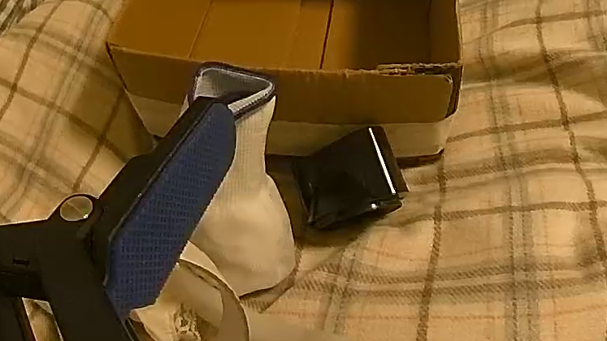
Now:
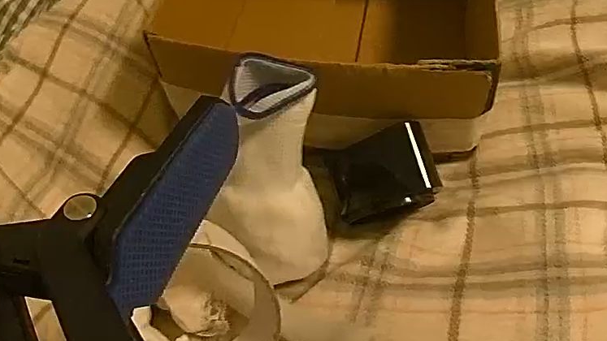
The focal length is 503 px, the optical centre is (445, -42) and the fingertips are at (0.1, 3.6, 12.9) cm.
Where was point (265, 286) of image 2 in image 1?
[231, 296]
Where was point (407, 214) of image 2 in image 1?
[373, 220]
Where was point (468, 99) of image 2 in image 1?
[430, 103]
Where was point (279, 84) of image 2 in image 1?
[240, 93]
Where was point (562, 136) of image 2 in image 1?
[529, 137]
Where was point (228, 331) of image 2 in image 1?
out of view
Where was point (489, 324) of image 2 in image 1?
[459, 329]
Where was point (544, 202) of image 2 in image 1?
[512, 205]
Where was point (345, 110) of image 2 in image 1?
[308, 117]
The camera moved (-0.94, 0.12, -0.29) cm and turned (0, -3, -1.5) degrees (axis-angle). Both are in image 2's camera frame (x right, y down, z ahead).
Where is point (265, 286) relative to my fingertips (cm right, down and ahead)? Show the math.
In image 1: (231, 296)
Lens distortion: too large to triangulate
Estimated depth ≈ 18.3 cm
Right of the camera ≈ -8.3 cm
Down from the camera ≈ 15.0 cm
Offset = (right, down, depth) − fingertips = (-8.3, 15.0, 18.3) − (0.1, 3.6, 12.9) = (-8.4, 11.4, 5.4) cm
Between the fingers? no
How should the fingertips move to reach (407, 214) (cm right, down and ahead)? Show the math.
In image 1: (373, 220)
Lens distortion: too large to triangulate
Estimated depth ≈ 26.6 cm
Right of the camera ≈ -2.2 cm
Down from the camera ≈ 15.0 cm
Offset = (right, down, depth) − fingertips = (-2.2, 15.0, 26.6) − (0.1, 3.6, 12.9) = (-2.3, 11.4, 13.7) cm
Between the fingers? no
